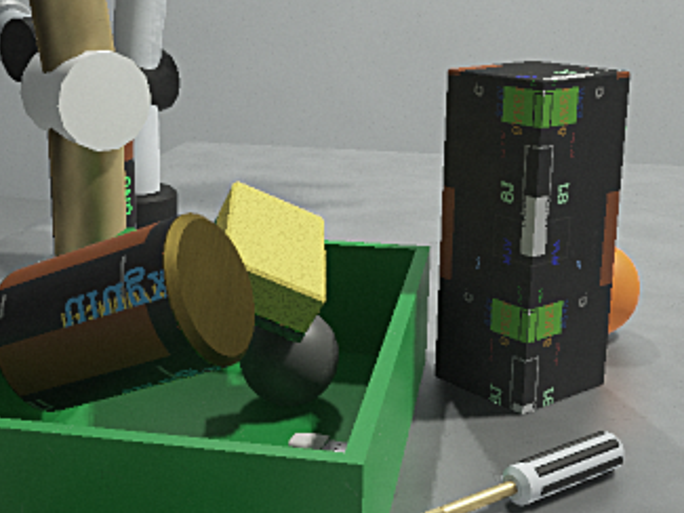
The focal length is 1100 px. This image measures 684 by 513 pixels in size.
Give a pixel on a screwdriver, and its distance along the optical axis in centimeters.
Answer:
(541, 476), 52.7 centimeters

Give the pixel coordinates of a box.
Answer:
(529, 230)

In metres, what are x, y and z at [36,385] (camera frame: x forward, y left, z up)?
(0.513, 0.144, -0.061)

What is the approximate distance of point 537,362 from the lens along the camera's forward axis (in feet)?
2.063

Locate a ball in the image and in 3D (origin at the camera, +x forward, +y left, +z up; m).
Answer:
(291, 364), at (0.597, 0.027, -0.059)

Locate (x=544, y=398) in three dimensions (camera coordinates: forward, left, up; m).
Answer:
(0.640, -0.115, -0.081)

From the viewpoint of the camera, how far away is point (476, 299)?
642 mm

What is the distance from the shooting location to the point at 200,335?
48.2 cm

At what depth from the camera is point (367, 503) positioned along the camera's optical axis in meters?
0.425

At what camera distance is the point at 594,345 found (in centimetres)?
66.1

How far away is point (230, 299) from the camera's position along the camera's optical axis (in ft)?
1.687

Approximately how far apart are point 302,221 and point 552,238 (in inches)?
5.52

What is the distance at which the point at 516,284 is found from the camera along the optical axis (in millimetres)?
617

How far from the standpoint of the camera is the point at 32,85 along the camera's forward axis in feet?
2.412
